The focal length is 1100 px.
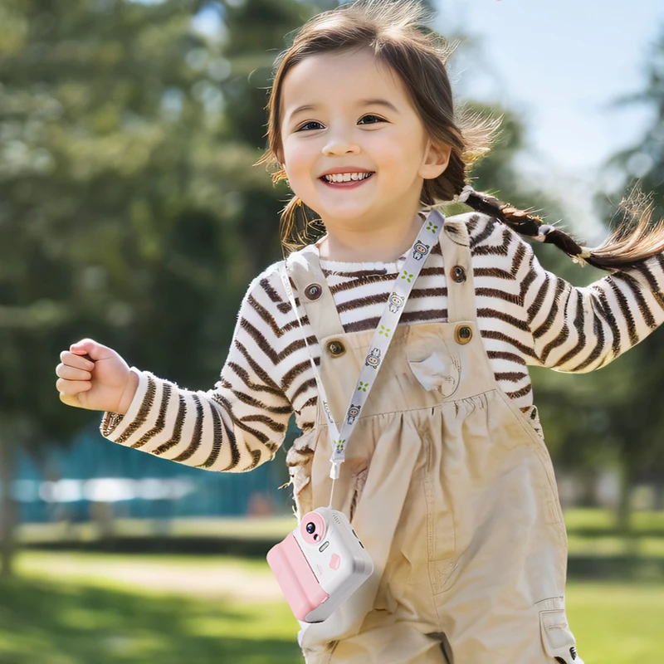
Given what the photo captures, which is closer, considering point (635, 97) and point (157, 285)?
point (635, 97)

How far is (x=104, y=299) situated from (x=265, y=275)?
9113 mm

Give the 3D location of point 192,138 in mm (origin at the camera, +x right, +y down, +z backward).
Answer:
(-1152, -1606, -9125)

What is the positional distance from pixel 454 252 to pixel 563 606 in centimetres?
58

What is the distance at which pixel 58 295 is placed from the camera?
30.4 ft

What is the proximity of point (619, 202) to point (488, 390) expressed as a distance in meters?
0.56

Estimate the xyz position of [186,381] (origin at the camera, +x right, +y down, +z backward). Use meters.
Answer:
(-1.88, 0.64, -14.22)

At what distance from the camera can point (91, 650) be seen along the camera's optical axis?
8898mm

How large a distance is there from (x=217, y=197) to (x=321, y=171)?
29.3 ft

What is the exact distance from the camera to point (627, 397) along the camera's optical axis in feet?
37.1

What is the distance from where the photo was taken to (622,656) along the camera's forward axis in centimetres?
752

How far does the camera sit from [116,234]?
8.40 m

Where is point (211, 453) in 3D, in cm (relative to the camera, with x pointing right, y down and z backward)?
(-20, 20, -184)

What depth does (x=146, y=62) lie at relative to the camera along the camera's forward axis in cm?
730

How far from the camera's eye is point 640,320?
189 centimetres

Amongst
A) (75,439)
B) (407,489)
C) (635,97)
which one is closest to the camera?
(407,489)

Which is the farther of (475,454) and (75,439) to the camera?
(75,439)

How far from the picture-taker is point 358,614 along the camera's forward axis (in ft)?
5.36

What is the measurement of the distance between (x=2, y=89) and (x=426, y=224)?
20.4ft

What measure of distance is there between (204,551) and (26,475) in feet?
25.0

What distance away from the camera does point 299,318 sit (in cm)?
179

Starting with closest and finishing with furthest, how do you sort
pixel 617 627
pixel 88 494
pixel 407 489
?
pixel 407 489, pixel 617 627, pixel 88 494
